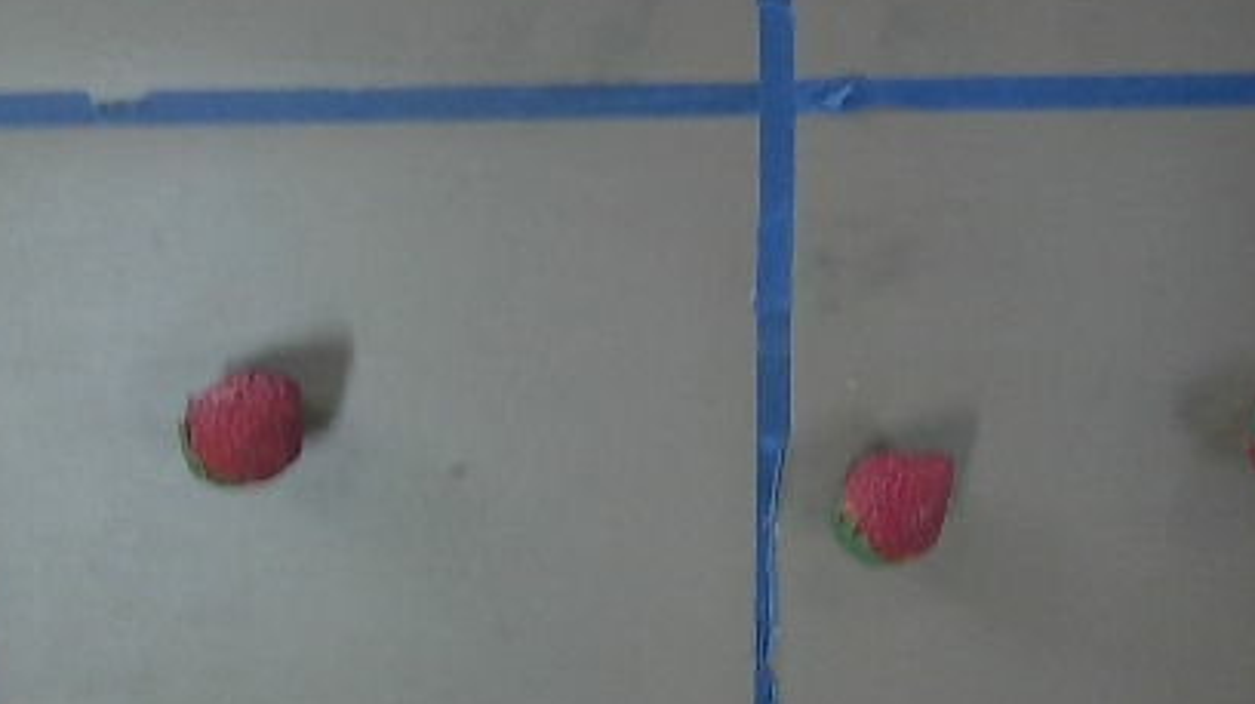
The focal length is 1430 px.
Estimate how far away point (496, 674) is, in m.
0.434
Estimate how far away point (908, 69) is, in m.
0.403
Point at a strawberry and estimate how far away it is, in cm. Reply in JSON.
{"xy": [244, 422], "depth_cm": 38.4}
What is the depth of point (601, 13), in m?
0.395
